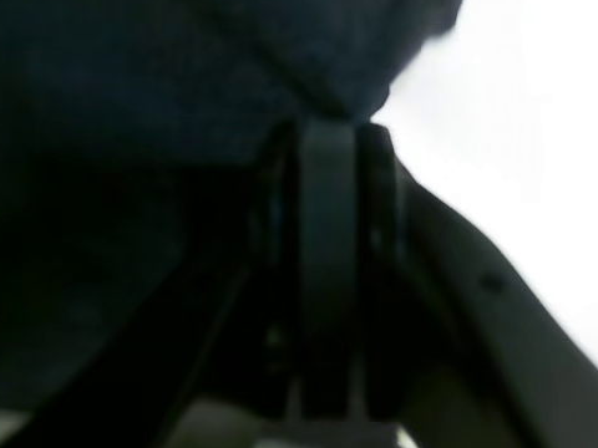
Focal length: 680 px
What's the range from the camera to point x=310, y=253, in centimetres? Approx. 9.3 centimetres.
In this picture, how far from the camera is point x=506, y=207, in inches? Approx. 8.0 inches.
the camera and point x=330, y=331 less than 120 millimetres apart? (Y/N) Y.
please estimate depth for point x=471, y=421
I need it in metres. Approx. 0.071 metres.
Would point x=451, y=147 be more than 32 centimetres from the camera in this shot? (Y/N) N.
